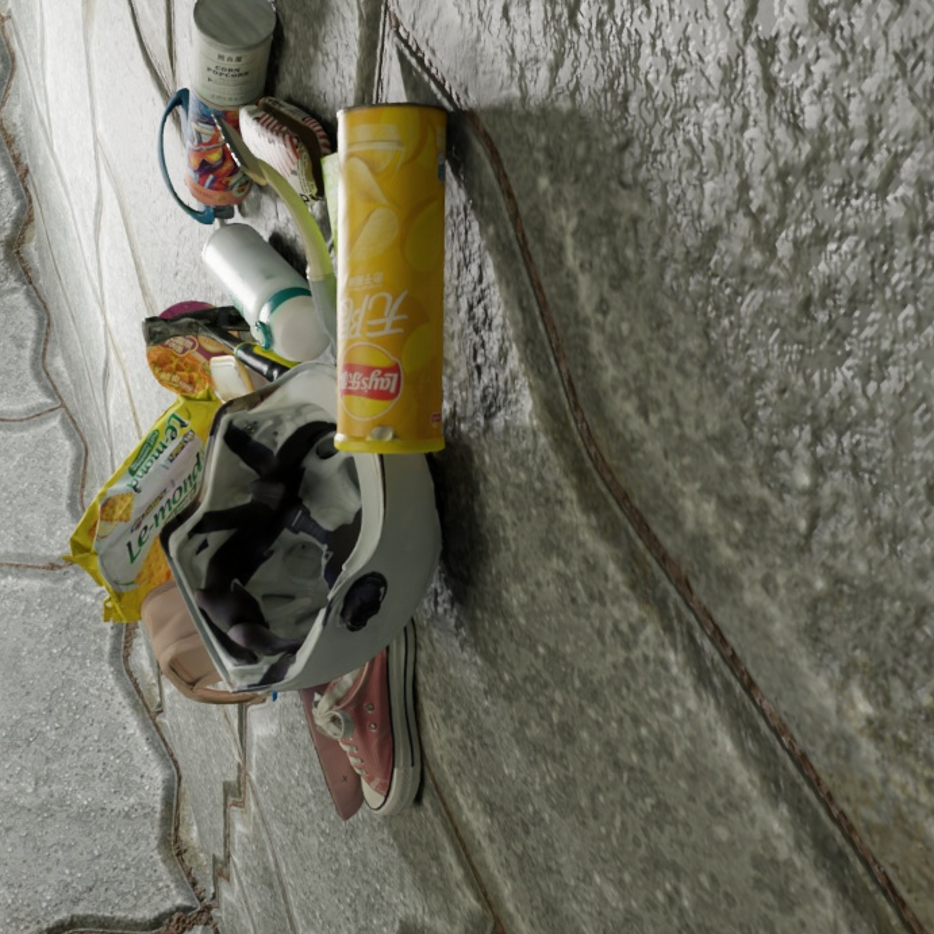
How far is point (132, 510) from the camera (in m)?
1.29
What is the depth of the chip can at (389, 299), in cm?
78.5
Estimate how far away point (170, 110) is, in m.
1.28
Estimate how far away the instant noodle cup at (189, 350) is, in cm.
148.4
